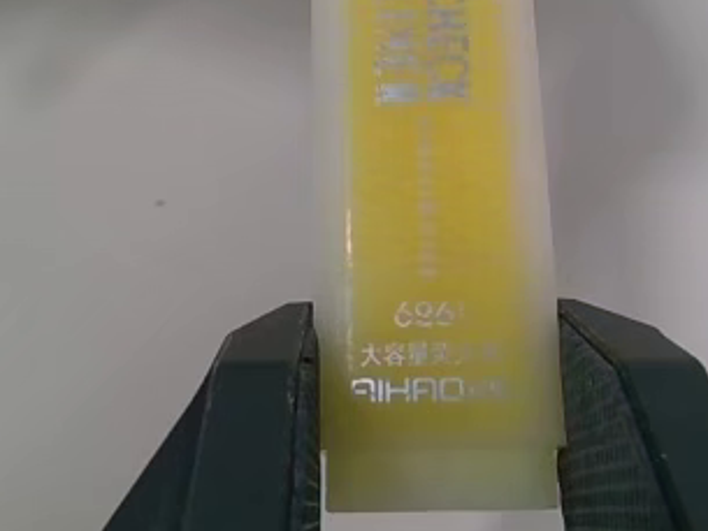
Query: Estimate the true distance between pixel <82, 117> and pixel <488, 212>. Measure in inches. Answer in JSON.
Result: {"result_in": 4.9}
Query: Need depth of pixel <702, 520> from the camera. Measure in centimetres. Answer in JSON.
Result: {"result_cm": 6.2}
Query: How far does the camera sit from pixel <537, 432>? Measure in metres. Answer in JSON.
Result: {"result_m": 0.087}
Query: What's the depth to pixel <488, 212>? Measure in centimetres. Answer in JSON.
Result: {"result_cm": 9.0}
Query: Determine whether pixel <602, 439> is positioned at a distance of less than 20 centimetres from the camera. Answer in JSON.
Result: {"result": true}
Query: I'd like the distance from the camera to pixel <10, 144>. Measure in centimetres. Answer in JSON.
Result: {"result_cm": 18.4}
